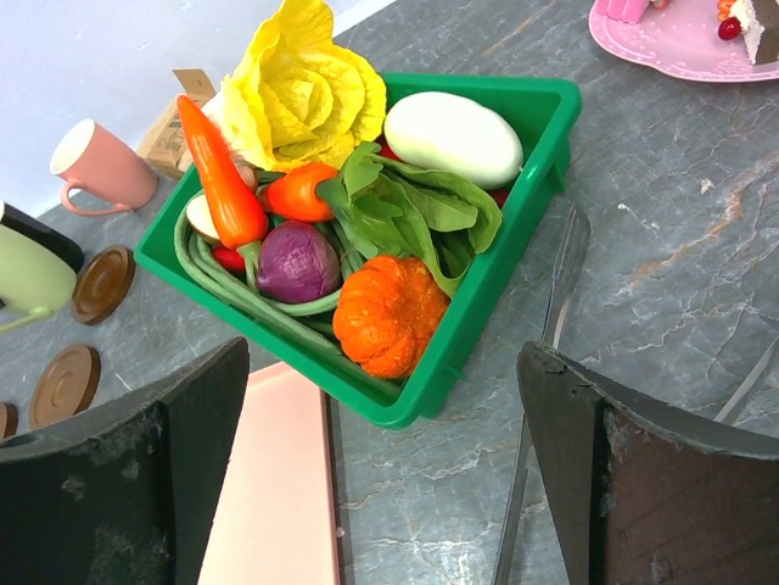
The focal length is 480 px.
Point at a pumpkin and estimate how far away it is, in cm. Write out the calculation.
Position in the image: (391, 310)
Endpoints: (359, 363), (415, 257)
Size in pixels = sqrt((415 - 359)**2 + (363 - 257)**2) = 120 px
Real size ~ 7.5 cm
Distance from the camera = focal length * real size / size in pixels = 480 * 7.5 / 120 = 30.0 cm
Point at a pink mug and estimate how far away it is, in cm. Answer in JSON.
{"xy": [95, 163], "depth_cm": 57.8}
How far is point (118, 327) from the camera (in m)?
0.556
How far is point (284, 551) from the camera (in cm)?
32.9
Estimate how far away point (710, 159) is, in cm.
30.3
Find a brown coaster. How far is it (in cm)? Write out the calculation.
Position in the image: (104, 283)
Endpoints: (76, 320), (129, 250)
Size in pixels = sqrt((129 - 76)**2 + (320 - 250)**2) = 88 px
Real size ~ 10.9 cm
Distance from the camera = focal length * real size / size in pixels = 480 * 10.9 / 88 = 59.5 cm
